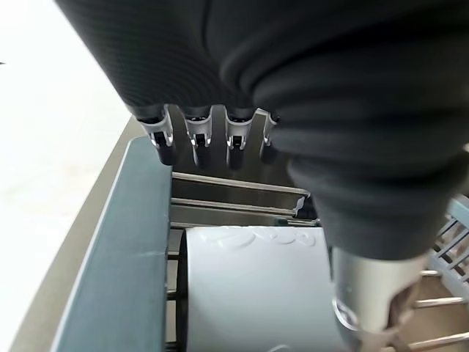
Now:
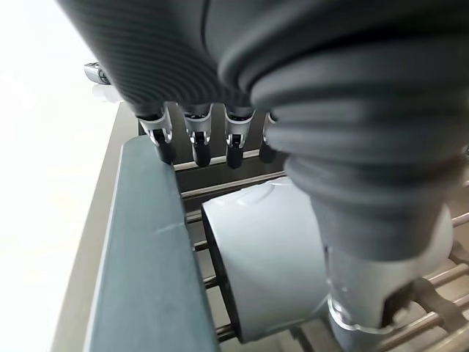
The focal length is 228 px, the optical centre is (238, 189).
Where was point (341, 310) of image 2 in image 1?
on the gripper
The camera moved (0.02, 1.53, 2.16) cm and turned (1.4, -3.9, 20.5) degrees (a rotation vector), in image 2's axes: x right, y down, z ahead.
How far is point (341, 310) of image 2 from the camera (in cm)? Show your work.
Match in image 1: it moves with the camera, so can't triangulate
Depth by eye ~ 7.9 cm
